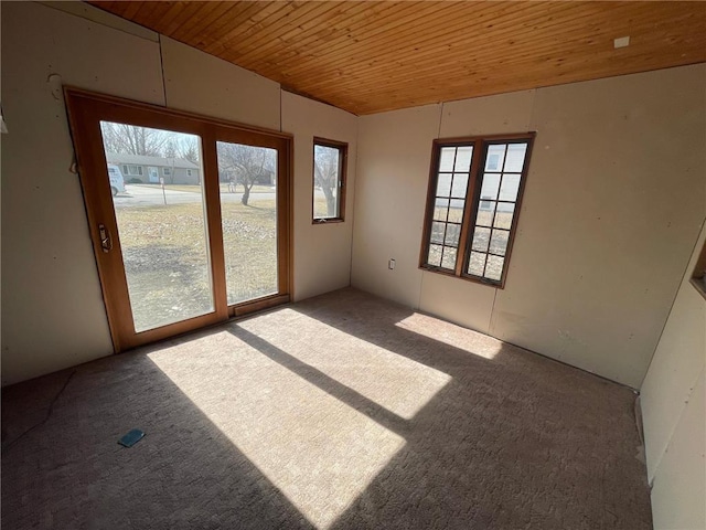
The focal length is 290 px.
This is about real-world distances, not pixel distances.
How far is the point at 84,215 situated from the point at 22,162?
0.44 m

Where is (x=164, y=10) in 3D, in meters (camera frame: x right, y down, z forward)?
(-1.30, -1.75, 1.97)

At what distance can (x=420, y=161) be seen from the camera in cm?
354

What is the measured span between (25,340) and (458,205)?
13.3ft

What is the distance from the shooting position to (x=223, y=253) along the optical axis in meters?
3.07

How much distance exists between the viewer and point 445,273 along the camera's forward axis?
353cm

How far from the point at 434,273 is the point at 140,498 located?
321 centimetres

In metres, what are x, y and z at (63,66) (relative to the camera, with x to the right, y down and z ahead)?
(-1.98, -1.35, 1.96)

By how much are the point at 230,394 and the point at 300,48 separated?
9.03 feet

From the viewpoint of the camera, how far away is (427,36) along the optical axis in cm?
199

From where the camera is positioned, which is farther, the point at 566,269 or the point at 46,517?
the point at 566,269

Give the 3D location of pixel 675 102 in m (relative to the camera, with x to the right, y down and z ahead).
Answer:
(2.38, -1.20, 2.11)

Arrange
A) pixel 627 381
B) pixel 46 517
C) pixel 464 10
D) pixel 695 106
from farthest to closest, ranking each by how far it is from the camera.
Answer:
pixel 627 381 > pixel 695 106 > pixel 464 10 > pixel 46 517

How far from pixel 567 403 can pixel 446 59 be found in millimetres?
2891

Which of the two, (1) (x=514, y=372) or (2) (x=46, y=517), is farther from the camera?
(1) (x=514, y=372)

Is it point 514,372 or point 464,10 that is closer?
point 464,10

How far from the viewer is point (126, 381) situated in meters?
2.21

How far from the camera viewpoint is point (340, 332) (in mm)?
3141

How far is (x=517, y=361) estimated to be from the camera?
280 centimetres

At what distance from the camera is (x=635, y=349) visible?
246cm

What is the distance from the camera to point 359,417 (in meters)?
2.00

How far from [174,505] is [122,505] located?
9.7 inches

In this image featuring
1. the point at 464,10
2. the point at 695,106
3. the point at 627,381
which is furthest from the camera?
the point at 627,381
